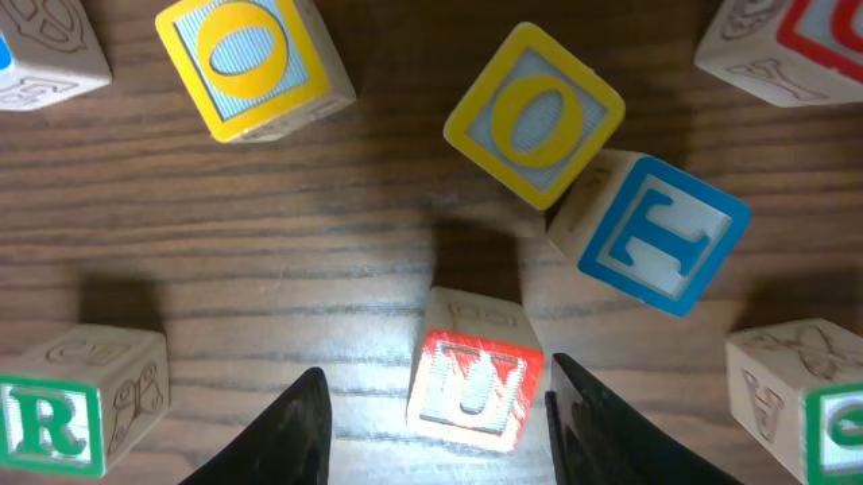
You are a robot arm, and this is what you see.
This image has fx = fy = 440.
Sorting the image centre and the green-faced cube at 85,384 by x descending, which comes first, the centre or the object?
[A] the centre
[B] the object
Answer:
[A]
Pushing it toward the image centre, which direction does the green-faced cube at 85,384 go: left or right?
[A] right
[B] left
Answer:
[A]
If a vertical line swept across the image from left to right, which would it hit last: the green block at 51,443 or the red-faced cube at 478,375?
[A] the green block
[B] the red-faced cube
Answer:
[B]
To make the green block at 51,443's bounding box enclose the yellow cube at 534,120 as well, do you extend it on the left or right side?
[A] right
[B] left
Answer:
[A]
